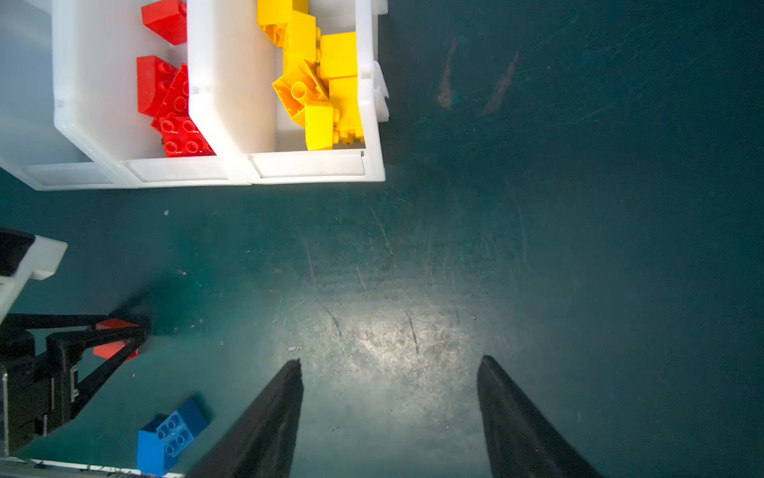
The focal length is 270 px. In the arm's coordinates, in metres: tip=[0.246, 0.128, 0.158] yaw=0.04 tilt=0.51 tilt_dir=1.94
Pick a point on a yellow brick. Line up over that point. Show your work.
Yellow brick: at (338, 60)
Going straight down, the gripper lands at: (410, 286)
Gap right in the picture ≈ -0.053 m
Gap up in the picture ≈ 0.174 m
Picture right, in the arm's axes = (cos(yaw), sin(yaw)) = (cos(0.04), sin(0.04)) = (0.999, 0.040)
Picture up, in the arm's axes = (-sin(yaw), cos(yaw)) = (-0.040, 0.999)
Move = gap right × picture right + gap up × picture up = -0.053 × (0.999, 0.040) + 0.174 × (-0.040, 0.999) = (-0.060, 0.172) m
Target = tip + move = (0.246, 0.128) + (-0.060, 0.172) = (0.186, 0.300) m
Distance to move = √((-0.060)² + 0.172²) = 0.182 m
Lined up to begin with (within 0.02 m)? 0.182 ≥ 0.02, so no
